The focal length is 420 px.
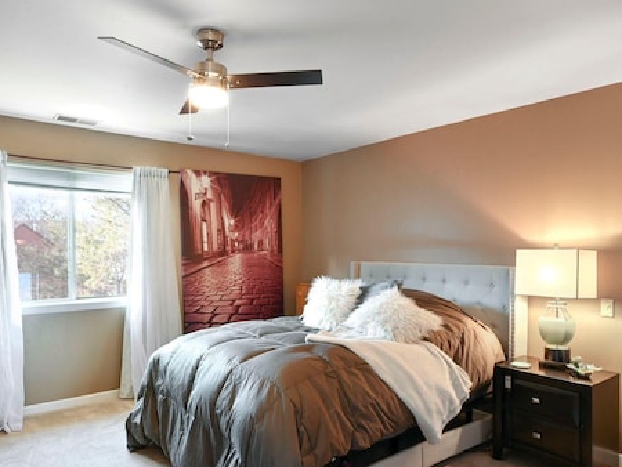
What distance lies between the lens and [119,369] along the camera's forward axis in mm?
3975

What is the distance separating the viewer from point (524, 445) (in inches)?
108

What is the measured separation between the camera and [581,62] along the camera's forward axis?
2641 mm

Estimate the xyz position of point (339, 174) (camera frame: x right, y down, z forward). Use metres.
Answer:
(0.32, -0.67, 4.99)

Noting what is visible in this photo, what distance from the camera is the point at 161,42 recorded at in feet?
7.48

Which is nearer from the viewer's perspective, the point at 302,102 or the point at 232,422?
the point at 232,422

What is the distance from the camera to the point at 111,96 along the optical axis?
3.06m

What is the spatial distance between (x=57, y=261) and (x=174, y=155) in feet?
5.04

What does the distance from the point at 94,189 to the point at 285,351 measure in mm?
2731

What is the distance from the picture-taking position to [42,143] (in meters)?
3.64

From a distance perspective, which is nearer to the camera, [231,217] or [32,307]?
[32,307]

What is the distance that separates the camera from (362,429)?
2.13 m

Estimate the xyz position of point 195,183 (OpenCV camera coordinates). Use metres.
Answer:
(-1.24, -0.53, 4.49)

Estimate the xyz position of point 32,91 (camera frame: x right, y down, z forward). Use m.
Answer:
(-1.96, -0.99, 2.95)

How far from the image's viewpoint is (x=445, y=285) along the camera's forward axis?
375 cm

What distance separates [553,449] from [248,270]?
10.8ft

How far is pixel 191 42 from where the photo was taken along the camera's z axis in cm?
229

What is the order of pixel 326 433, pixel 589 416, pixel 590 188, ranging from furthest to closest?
pixel 590 188 > pixel 589 416 > pixel 326 433

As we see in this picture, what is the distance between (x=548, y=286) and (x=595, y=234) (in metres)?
0.57

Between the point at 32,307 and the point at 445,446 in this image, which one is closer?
the point at 445,446

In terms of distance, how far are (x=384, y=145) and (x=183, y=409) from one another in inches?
126

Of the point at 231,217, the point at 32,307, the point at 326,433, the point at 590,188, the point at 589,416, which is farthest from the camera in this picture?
the point at 231,217

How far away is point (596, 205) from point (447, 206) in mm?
1161
